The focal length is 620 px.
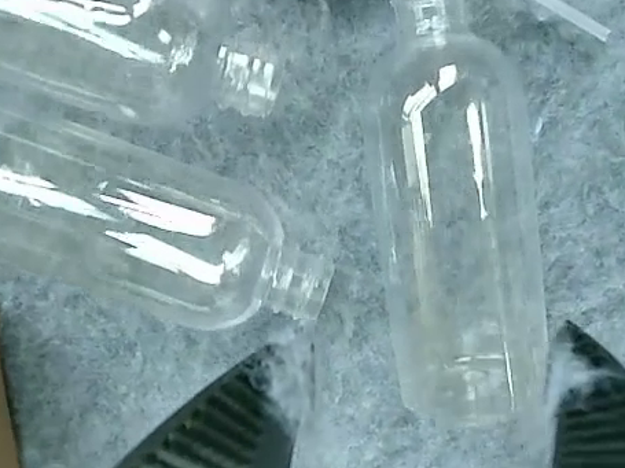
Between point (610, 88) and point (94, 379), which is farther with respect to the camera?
point (94, 379)

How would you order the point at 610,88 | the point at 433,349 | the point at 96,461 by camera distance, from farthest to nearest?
the point at 96,461 > the point at 433,349 > the point at 610,88

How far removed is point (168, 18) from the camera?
180mm

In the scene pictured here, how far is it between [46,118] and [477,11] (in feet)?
0.421

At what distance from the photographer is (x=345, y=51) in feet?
0.576

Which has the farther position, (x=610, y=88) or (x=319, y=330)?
(x=319, y=330)

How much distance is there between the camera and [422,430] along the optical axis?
0.198 metres

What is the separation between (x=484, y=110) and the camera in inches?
6.90

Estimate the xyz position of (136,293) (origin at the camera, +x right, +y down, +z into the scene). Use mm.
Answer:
(-55, 19, 198)

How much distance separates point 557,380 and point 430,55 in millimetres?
101

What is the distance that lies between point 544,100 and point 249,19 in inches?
3.39

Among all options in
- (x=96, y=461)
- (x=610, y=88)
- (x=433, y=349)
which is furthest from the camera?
(x=96, y=461)

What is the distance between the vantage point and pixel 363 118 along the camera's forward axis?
17.9 cm

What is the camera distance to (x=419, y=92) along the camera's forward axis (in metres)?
0.176

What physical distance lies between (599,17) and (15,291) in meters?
0.192

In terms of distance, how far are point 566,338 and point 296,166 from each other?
96 mm

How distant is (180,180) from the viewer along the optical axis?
18.9 cm

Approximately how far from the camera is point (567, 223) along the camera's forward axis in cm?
17.9

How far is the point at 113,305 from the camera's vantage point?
0.200m

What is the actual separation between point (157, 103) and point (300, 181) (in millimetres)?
47

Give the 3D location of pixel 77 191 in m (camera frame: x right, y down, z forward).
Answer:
(-0.071, -0.013, 0.194)

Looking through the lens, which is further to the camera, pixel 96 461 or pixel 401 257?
pixel 96 461

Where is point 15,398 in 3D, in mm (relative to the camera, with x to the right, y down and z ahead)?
(-99, 55, 212)
